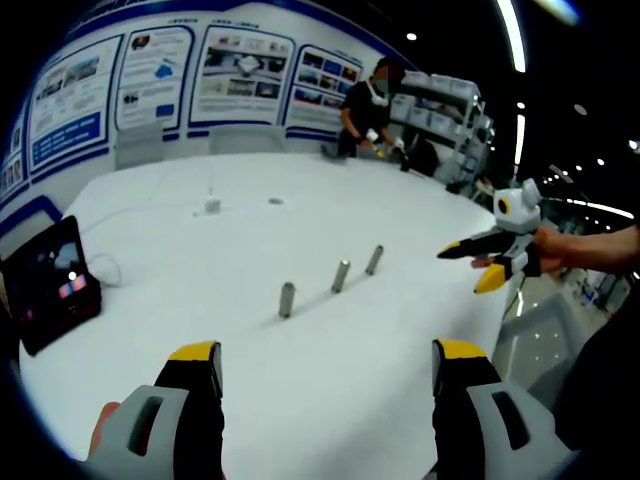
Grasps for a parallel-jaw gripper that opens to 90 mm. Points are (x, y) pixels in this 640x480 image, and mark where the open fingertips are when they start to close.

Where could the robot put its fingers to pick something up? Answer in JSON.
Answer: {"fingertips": [[325, 276], [354, 280]]}

